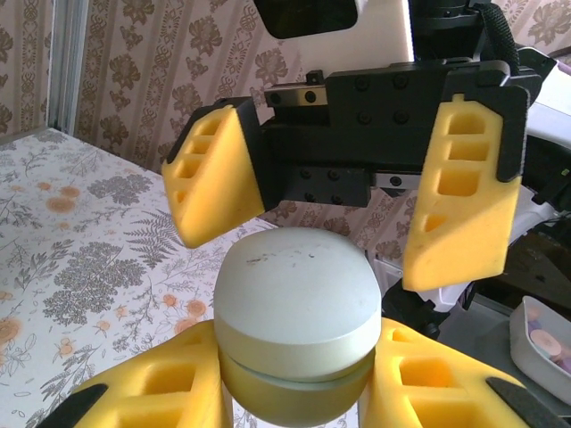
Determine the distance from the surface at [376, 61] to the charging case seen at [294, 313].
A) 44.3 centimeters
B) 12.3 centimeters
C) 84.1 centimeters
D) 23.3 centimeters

B) 12.3 centimeters

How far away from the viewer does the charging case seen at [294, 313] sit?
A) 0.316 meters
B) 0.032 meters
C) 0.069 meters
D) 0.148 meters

C) 0.069 meters

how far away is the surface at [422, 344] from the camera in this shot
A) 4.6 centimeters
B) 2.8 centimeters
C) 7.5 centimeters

C) 7.5 centimeters

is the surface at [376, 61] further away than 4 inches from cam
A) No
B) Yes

B) Yes

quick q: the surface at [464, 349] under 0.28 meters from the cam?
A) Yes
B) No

B) No

